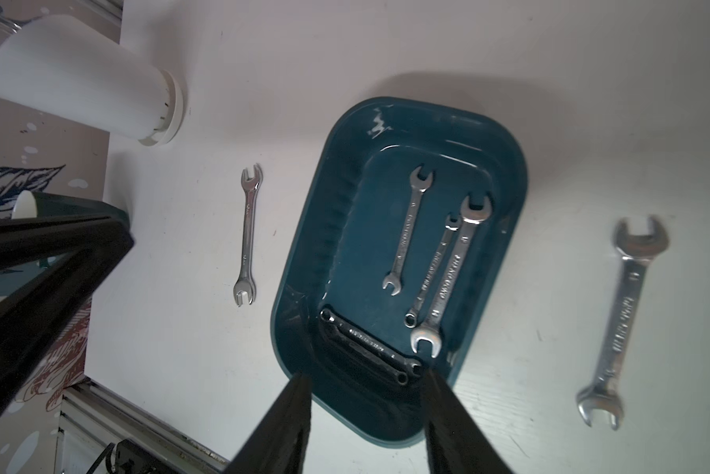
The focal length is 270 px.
[INFO] hand lateral shift for the long wrench @ (453, 224): 0.084 m right.
[INFO] end-effector offset to the big wrench @ (419, 185): 0.055 m right, then 0.012 m up, then 0.195 m forward.
[INFO] the long wrench @ (453, 224) ahead of fingertips along the approach axis: 0.165 m.
